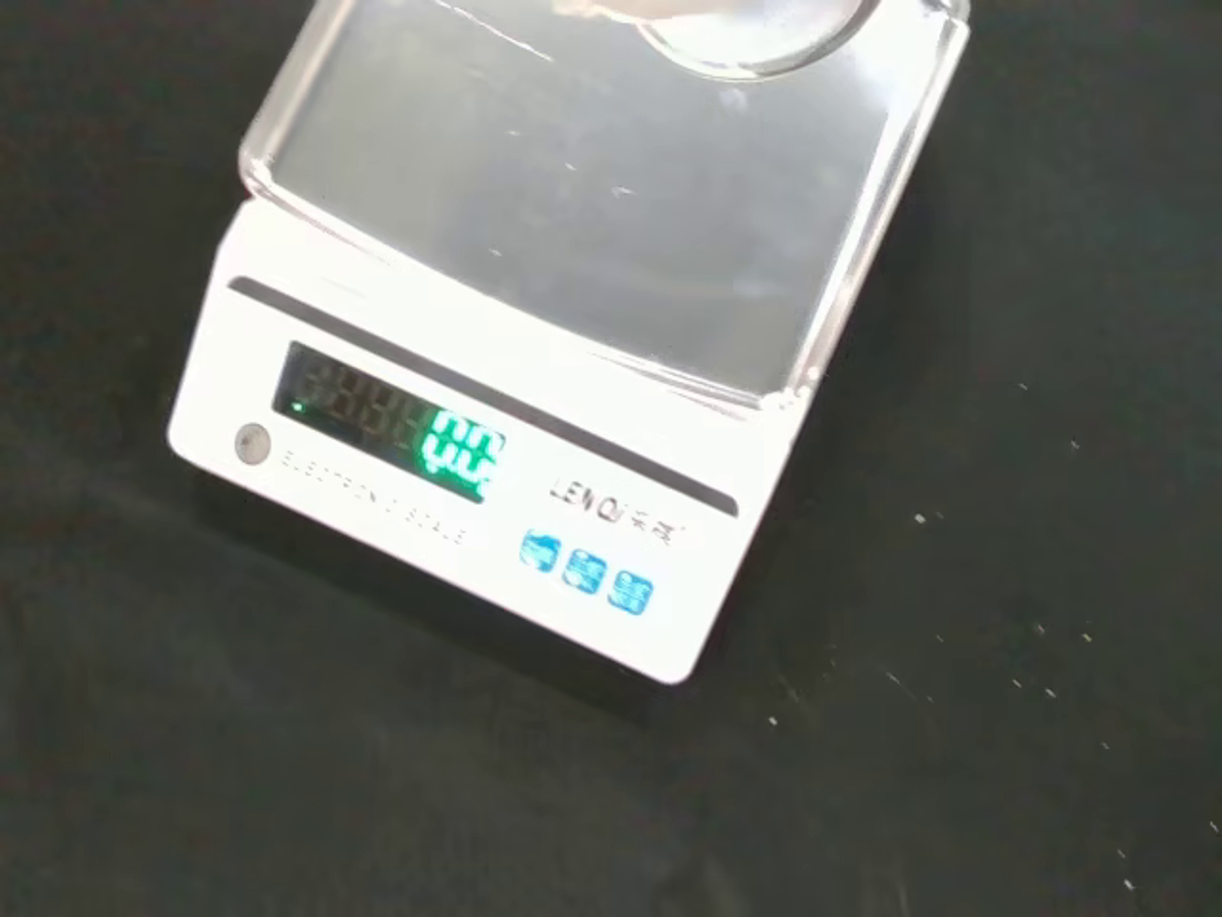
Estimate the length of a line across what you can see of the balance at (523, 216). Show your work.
Actual size ~ 18.9 cm
Opposite edges: (261, 104), (833, 350)
Size in the image = sqrt((833 - 261)**2 + (350 - 104)**2) = 623 px
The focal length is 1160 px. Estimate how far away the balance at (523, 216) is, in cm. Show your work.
Depth = focal length * actual size / size in the image = 1160 * 18.9 / 623 = 35.2 cm
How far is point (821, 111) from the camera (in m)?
0.370
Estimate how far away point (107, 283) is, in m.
0.426
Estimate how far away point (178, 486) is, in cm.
41.1
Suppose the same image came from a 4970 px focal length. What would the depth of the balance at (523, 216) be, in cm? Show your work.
Depth = focal length * actual size / size in the image = 4970 * 18.9 / 623 = 150.8 cm
